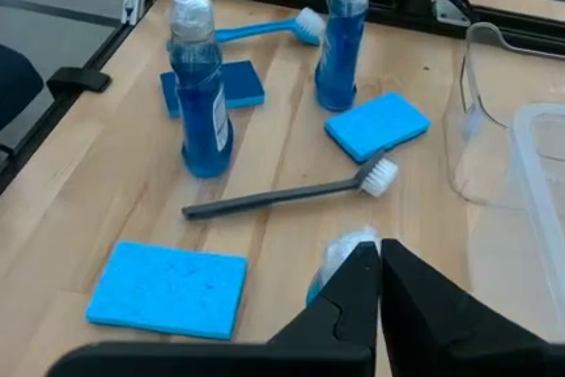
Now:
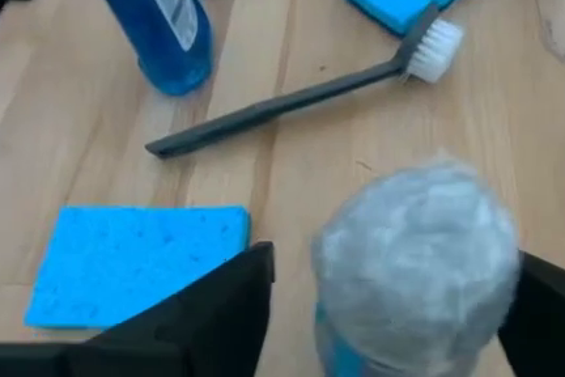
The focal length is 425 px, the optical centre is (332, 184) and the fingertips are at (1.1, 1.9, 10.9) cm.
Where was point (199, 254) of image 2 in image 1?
[212, 284]
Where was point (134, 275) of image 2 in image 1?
[166, 293]
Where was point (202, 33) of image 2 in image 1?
[229, 140]
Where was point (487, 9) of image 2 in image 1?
[416, 155]
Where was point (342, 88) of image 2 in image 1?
[316, 192]
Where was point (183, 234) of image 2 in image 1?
[202, 270]
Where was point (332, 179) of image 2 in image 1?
[304, 250]
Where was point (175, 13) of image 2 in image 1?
[220, 129]
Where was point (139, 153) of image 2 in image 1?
[172, 213]
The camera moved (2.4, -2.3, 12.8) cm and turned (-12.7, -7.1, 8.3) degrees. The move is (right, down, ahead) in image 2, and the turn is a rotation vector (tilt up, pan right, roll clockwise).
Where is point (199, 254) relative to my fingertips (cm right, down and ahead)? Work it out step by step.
In image 1: (212, 284)
Lens distortion: small
Without the rotation = (212, 284) rotated by (12.7, 7.1, -8.3) degrees = (278, 199)
Shift in x = 278 − 199 = 79 px
Pixels from centre = 278 − 332 = -54 px
Depth = (focal length × move right − pixels from centre × move ahead) ÷ shift = (425 × 2.4 − (-54) × 12.8) ÷ 79 = (1020 − (-691.2)) ÷ 79 = 1711.2 ÷ 79 = 21.7 cm
Right of the camera = (x − centre x) × depth ÷ focal length = (199 − 332) × 21.7 ÷ 425 = -6.8 cm
Down from the camera = (y − centre y) × depth ÷ focal length = (254 − 184) × 21.7 ÷ 425 = 3.6 cm
Offset = (right, down, depth) − fingertips = (-6.8, 3.6, 21.7) − (1.1, 1.9, 10.9) = (-7.9, 1.7, 10.8) cm
Between the fingers? no
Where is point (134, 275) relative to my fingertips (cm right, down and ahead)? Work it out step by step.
In image 1: (166, 293)
Lens distortion: small
Without the rotation = (166, 293) rotated by (12.7, 7.1, -8.3) degrees = (238, 212)
Shift in x = 238 − 134 = 104 px
Pixels from centre = 238 − 332 = -94 px
Depth = (focal length × move right − pixels from centre × move ahead) ÷ shift = (425 × 2.4 − (-94) × 12.8) ÷ 104 = (1020 − (-1203.2)) ÷ 104 = 2223.2 ÷ 104 = 21.4 cm
Right of the camera ≈ -10.1 cm
Down from the camera ≈ 4.6 cm
Offset = (right, down, depth) − fingertips = (-10.1, 4.6, 21.4) − (1.1, 1.9, 10.9) = (-11.2, 2.7, 10.5) cm
Between the fingers? no
